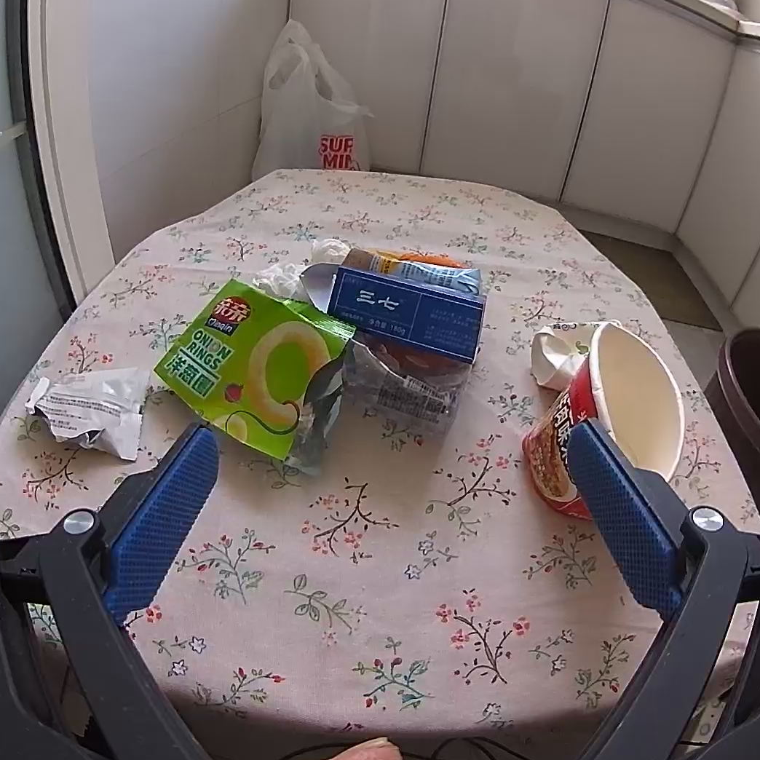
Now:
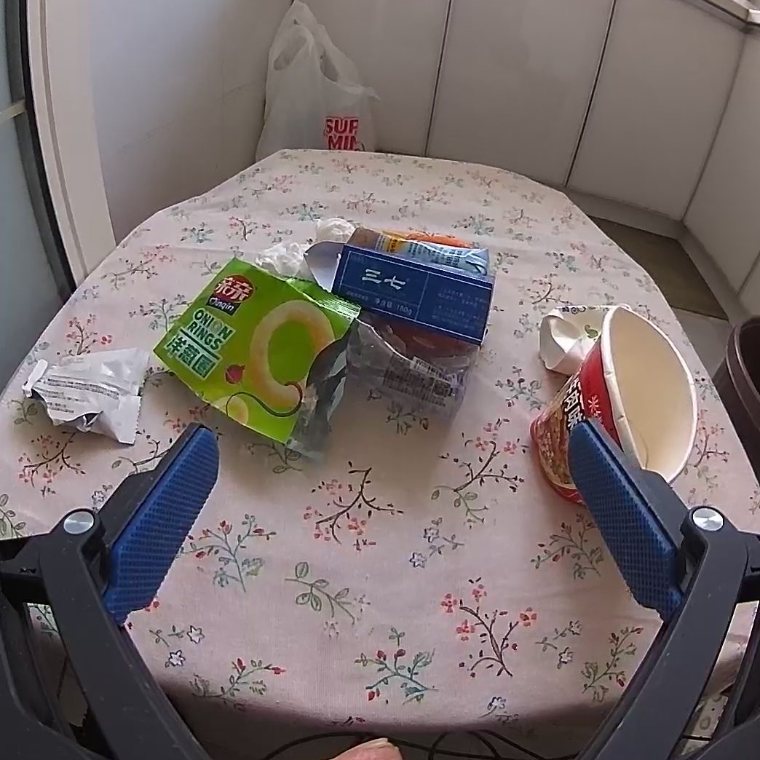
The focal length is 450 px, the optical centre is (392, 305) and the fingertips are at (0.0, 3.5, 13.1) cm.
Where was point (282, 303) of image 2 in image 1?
[278, 324]
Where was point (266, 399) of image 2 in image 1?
[265, 417]
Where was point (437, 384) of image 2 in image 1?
[430, 402]
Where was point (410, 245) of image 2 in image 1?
[404, 266]
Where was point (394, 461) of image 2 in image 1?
[390, 476]
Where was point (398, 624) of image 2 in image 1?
[394, 634]
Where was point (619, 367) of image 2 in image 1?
[608, 383]
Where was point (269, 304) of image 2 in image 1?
[267, 325]
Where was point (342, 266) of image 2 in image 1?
[337, 287]
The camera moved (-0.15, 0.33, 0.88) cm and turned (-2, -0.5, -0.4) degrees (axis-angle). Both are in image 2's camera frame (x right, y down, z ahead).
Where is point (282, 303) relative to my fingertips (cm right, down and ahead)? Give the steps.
Match in image 1: (278, 324)
Lens distortion: small
Corrected for the turn = (278, 324) rotated by (2, 0.5, 0.4) degrees = (282, 307)
Parallax in y = 307 - 303 = 4 px, too small to triangulate
Depth ≈ 28.6 cm
Right of the camera ≈ -7.2 cm
Down from the camera ≈ -0.1 cm
Offset = (right, down, depth) - fingertips = (-7.2, -0.1, 28.6) - (0.0, 3.5, 13.1) = (-7.2, -3.6, 15.5) cm
Between the fingers? no
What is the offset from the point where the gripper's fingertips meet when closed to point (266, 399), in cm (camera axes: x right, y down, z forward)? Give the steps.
Match in image 1: (265, 417)
Lens distortion: small
Corrected for the turn = (265, 417) rotated by (2, 0.5, 0.4) degrees = (270, 399)
Parallax in x = 270 - 266 = 4 px, too small to triangulate
Depth ≈ 26.4 cm
Right of the camera ≈ -7.7 cm
Down from the camera ≈ 5.8 cm
Offset = (right, down, depth) - fingertips = (-7.7, 5.8, 26.4) - (0.0, 3.5, 13.1) = (-7.7, 2.3, 13.3) cm
Between the fingers? no
